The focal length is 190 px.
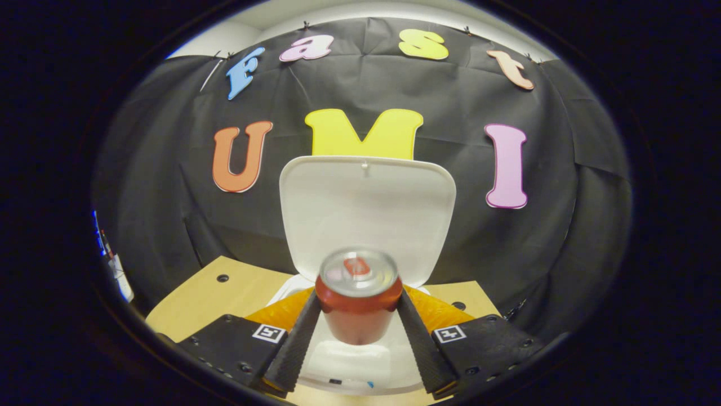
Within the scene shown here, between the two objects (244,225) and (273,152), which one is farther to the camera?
(244,225)

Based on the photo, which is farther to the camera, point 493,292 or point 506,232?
point 493,292

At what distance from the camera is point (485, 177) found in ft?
1.44

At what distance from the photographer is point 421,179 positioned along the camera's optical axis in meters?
0.17

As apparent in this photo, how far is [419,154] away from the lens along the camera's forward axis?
1.550 feet

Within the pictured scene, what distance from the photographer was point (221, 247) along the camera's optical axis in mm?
632

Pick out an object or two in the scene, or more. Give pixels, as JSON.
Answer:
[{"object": "bin", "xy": [349, 366]}]

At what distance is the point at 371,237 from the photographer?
0.21 m

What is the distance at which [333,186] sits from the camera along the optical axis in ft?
0.61

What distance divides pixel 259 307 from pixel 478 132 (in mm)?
922

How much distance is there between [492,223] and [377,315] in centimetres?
54.8

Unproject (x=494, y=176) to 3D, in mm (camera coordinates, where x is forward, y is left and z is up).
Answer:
(425, -398, 114)

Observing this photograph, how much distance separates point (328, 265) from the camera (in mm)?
112

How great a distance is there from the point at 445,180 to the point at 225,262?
88.8 cm

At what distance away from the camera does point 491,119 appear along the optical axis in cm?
38.6

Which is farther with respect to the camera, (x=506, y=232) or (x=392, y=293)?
(x=506, y=232)

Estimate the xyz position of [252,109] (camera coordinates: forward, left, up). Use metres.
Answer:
(0.483, 0.428, 0.438)

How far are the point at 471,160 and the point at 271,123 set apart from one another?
667mm
